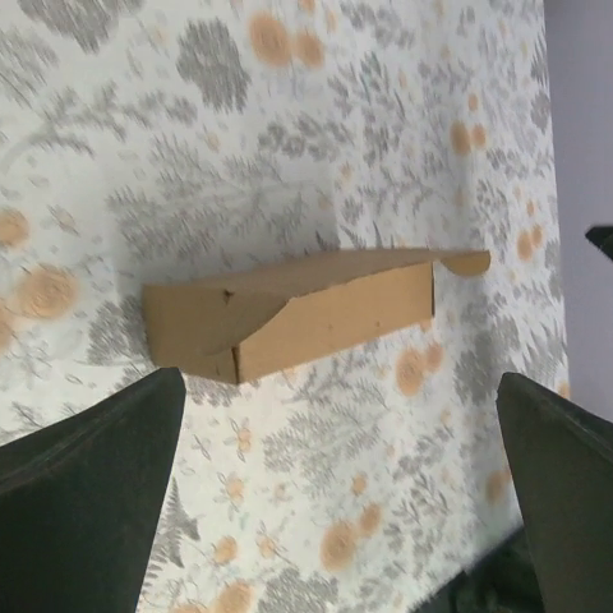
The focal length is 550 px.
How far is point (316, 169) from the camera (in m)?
0.450
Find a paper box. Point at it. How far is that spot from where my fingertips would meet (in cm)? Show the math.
Where the fingertips would meet: at (343, 381), depth ≈ 14.9 cm
Paper box: at (245, 325), depth ≈ 26.2 cm
Forward = object depth - fingertip depth = 26.2 - 14.9 = 11.3 cm
Right of the fingertips ≈ -4.8 cm
Down from the fingertips ≈ -1.3 cm
Distance = sqrt(forward^2 + right^2 + down^2) = sqrt(11.3^2 + (-4.8)^2 + (-1.3)^2) = 12.3 cm
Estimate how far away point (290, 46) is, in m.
0.431
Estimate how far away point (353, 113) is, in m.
0.482
